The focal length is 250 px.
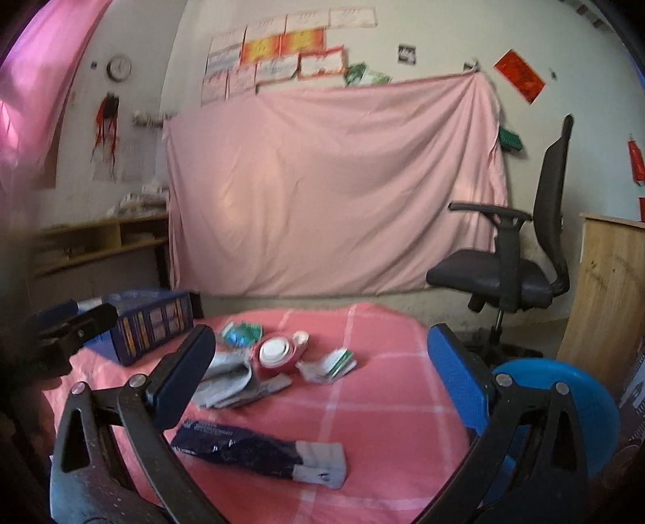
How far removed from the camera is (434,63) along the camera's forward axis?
948mm

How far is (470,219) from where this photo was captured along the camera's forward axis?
104.6cm

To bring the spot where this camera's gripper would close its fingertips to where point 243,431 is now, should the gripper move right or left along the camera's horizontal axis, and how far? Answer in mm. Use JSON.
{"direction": "left", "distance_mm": 60}

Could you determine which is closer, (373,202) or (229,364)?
(229,364)

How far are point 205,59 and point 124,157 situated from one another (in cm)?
88.5

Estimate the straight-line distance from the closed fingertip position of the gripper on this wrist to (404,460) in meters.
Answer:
0.141

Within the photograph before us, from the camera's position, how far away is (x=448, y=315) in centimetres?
121.2

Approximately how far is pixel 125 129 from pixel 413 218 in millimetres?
1791

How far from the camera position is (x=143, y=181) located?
1298 millimetres

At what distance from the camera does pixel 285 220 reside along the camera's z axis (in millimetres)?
1245

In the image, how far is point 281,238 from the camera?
1266mm

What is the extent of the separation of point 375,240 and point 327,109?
71.3 centimetres

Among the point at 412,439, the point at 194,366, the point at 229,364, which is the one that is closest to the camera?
the point at 194,366

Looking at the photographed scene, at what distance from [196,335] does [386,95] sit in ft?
4.372

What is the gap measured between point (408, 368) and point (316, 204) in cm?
103.5

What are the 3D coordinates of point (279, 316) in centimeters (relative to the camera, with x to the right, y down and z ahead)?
(-6.5, 9.9, 40.5)

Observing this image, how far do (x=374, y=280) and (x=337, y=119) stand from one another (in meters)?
0.836

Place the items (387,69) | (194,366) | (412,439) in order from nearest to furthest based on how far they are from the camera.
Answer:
(194,366)
(412,439)
(387,69)

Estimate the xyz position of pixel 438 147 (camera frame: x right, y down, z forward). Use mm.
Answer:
(592, -538, 1030)

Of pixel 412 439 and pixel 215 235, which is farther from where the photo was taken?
pixel 215 235

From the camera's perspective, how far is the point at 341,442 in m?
0.163

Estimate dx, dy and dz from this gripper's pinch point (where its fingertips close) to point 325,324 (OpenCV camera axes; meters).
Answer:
(0.010, 0.068, 0.246)

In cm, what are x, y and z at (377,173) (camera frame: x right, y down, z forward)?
(28.8, -40.4, 112.0)

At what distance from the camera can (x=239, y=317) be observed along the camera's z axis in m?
0.425

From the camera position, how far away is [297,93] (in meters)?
1.121

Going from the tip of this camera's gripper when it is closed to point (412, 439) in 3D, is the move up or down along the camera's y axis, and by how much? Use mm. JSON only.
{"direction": "down", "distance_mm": 118}
